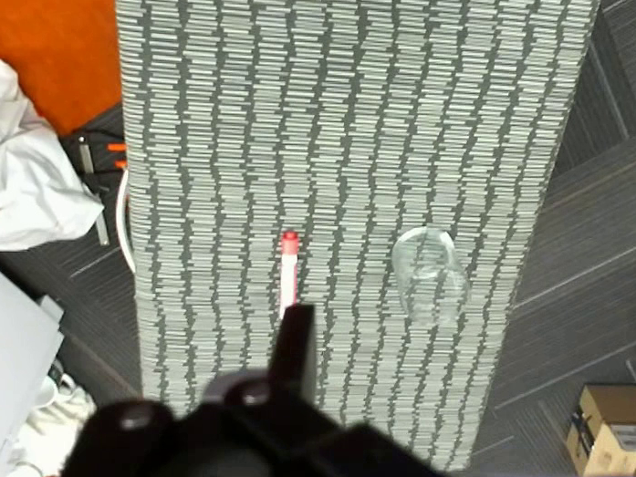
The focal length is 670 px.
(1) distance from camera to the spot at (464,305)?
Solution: 869 millimeters.
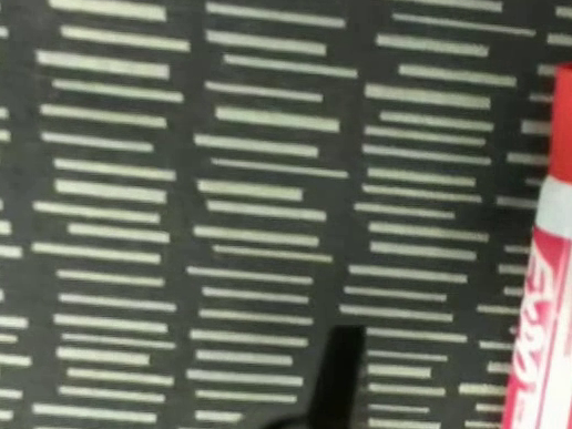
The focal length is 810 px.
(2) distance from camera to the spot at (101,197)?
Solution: 195 millimeters.
